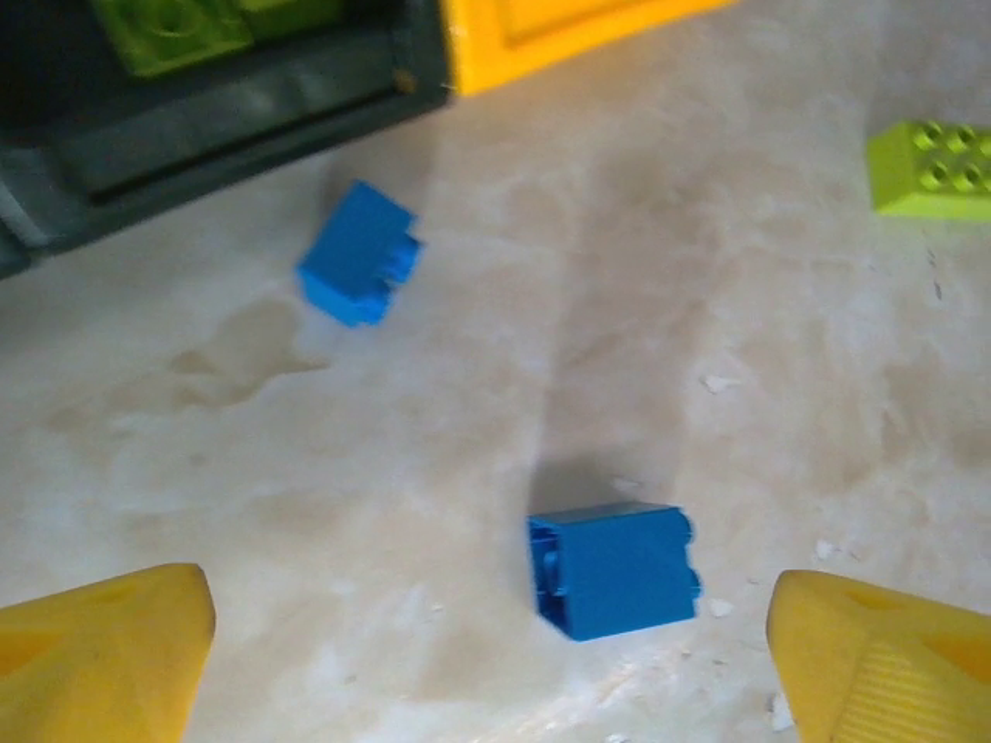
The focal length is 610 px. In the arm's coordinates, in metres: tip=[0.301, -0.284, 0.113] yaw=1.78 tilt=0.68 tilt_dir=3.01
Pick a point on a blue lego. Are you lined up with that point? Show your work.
Blue lego: at (613, 573)
Going straight down, the gripper lands at: (404, 542)
Gap right in the image: about 0.054 m
Gap up in the image: about -0.006 m
Image right, in the arm's axes = (cos(yaw), sin(yaw)) = (cos(1.78), sin(1.78)) = (-0.208, 0.978)
Image up, in the arm's axes = (-sin(yaw), cos(yaw)) = (-0.978, -0.208)
Move = gap right * image right + gap up * image up = 0.054 * (-0.208, 0.978) + (-0.006) * (-0.978, -0.208) = (-0.005, 0.054) m
New position = tip + move = (0.301, -0.284) + (-0.005, 0.054) = (0.296, -0.230) m
Distance to move = sqrt((-0.005)^2 + 0.054^2) = 0.054 m
Lined up (within 0.02 m)? 0.054 >= 0.02, so no
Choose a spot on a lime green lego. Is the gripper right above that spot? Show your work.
Lime green lego: at (931, 166)
Going straight down, the gripper lands at: (404, 542)
Gap right in the image: about 0.191 m
Gap up in the image: about 0.138 m
Image right, in the arm's axes = (cos(yaw), sin(yaw)) = (cos(1.78), sin(1.78)) = (-0.208, 0.978)
Image up, in the arm's axes = (-sin(yaw), cos(yaw)) = (-0.978, -0.208)
Move = gap right * image right + gap up * image up = 0.191 * (-0.208, 0.978) + 0.138 * (-0.978, -0.208) = (-0.175, 0.158) m
New position = tip + move = (0.301, -0.284) + (-0.175, 0.158) = (0.126, -0.126) m
Distance to move = sqrt((-0.175)^2 + 0.158^2) = 0.236 m
Lined up (within 0.02 m)? 0.236 >= 0.02, so no
